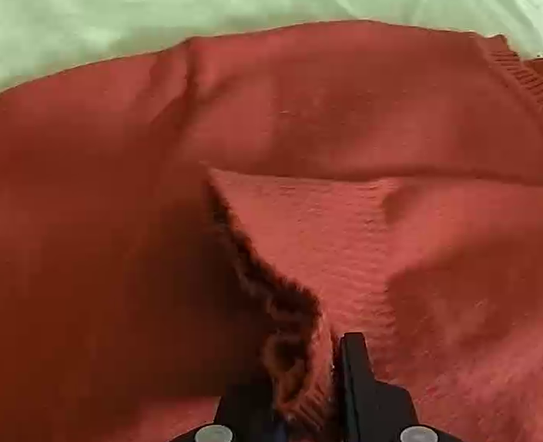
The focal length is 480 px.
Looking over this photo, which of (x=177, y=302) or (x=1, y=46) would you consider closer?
(x=177, y=302)

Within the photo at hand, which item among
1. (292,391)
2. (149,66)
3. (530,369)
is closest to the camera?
(292,391)

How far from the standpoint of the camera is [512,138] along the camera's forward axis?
0.657 feet

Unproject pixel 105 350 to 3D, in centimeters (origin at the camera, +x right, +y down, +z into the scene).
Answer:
(-5.3, 4.0, 13.9)

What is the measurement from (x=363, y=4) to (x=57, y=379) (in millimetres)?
254

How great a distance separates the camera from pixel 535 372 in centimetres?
13.9

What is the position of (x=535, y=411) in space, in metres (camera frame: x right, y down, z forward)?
(0.086, 0.064, 0.131)

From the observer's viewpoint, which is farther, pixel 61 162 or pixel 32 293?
pixel 61 162

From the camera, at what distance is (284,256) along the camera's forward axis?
5.64 inches

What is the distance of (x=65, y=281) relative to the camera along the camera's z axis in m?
0.153

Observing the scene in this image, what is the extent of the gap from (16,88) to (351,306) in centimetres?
18.3

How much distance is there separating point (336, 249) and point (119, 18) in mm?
180

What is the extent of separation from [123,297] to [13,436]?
0.195 ft

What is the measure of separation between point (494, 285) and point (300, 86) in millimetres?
117

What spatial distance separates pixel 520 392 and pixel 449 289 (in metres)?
0.044

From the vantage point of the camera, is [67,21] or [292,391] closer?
[292,391]

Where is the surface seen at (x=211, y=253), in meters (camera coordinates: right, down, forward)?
(-0.020, 0.011, 0.156)

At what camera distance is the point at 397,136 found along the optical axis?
7.50 inches

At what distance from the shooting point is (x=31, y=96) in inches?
7.76

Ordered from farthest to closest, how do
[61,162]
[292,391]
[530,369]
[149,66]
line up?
1. [149,66]
2. [61,162]
3. [530,369]
4. [292,391]

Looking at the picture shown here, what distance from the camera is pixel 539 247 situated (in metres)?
0.176

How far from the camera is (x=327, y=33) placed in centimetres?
22.8

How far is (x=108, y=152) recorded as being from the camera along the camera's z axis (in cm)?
18.1
